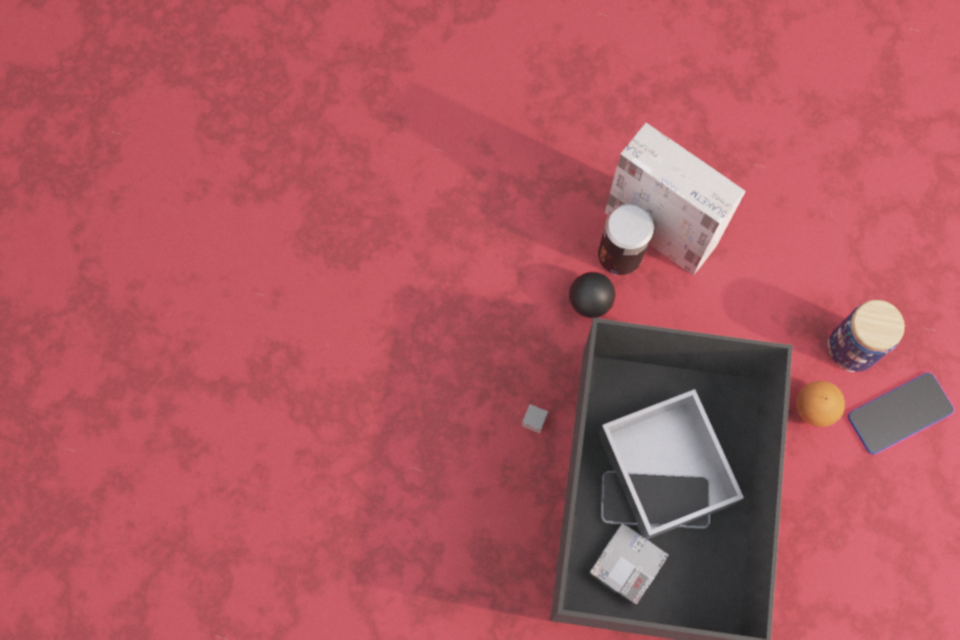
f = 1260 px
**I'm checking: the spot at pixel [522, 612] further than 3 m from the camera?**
no

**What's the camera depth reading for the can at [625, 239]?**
Roughly 1.72 m.

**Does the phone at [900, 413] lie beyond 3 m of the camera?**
no

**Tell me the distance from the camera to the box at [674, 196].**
It's about 1.65 m away.

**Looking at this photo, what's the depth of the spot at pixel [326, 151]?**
1.89 m.

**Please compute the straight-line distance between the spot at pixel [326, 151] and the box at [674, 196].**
Just about 0.55 m.

